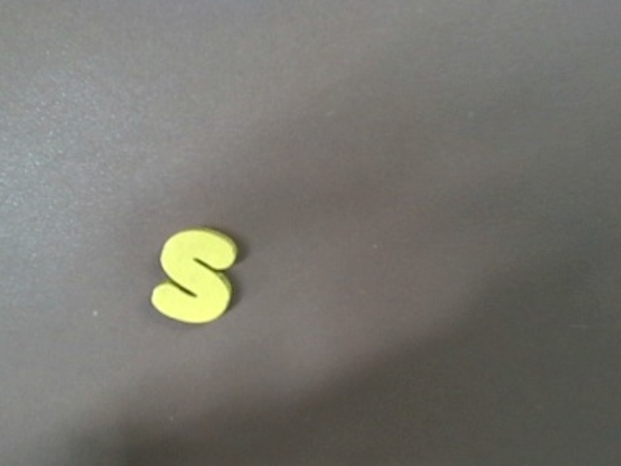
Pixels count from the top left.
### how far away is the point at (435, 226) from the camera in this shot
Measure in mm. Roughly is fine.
176mm

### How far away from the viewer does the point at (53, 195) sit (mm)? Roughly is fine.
168mm

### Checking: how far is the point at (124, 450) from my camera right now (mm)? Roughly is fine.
175mm

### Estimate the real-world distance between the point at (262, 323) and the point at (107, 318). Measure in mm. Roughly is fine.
43mm

